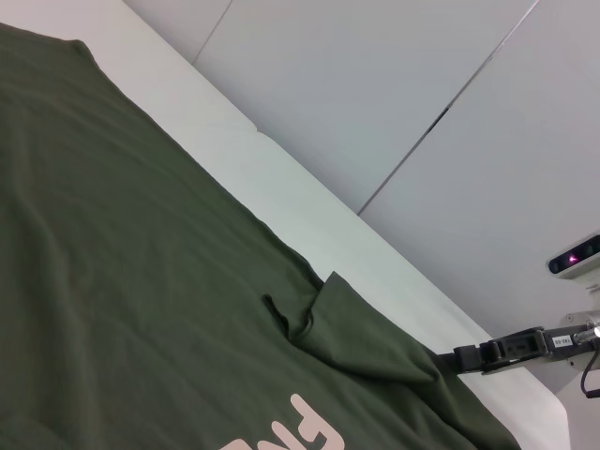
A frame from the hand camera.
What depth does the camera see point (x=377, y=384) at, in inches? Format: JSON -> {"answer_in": 17.4}
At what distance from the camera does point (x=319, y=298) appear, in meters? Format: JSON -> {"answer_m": 0.497}
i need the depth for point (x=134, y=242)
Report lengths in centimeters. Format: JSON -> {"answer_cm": 40.2}
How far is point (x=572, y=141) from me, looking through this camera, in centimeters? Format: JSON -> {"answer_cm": 77.0}
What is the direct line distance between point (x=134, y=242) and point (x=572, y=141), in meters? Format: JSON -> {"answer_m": 0.621}
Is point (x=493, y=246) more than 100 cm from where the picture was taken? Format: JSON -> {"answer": false}
